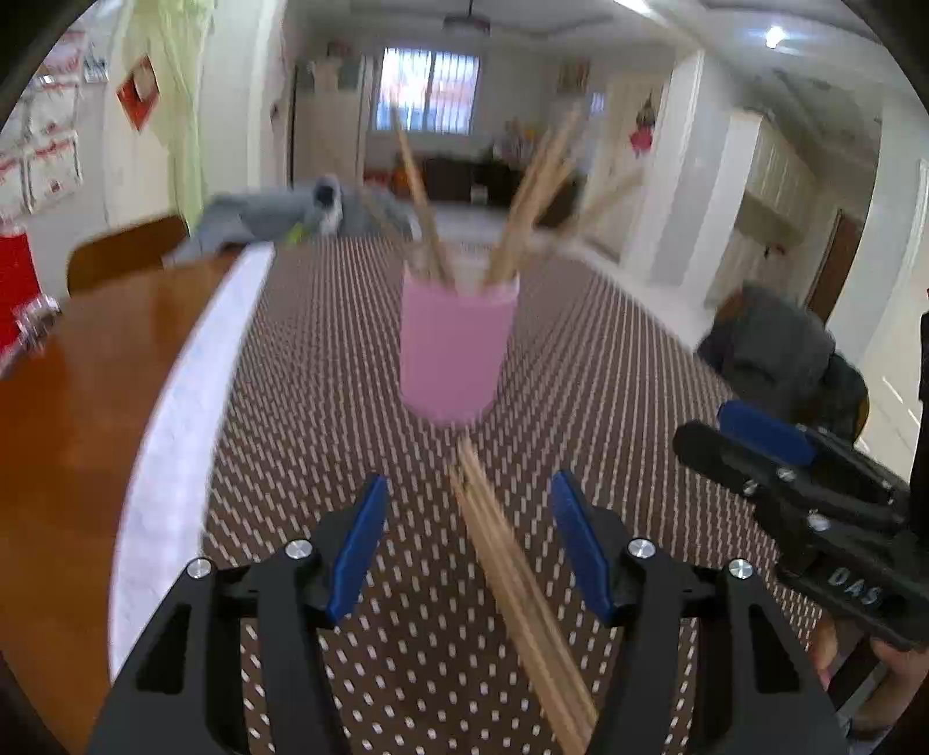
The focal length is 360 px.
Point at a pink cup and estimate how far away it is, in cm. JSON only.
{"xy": [453, 337], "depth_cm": 22.4}
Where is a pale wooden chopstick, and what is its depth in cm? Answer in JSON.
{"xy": [533, 630], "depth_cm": 15.6}
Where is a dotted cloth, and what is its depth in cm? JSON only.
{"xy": [598, 389], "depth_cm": 33.6}
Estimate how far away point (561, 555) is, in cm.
19.9
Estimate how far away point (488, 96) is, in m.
3.496
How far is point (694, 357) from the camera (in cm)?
43.6
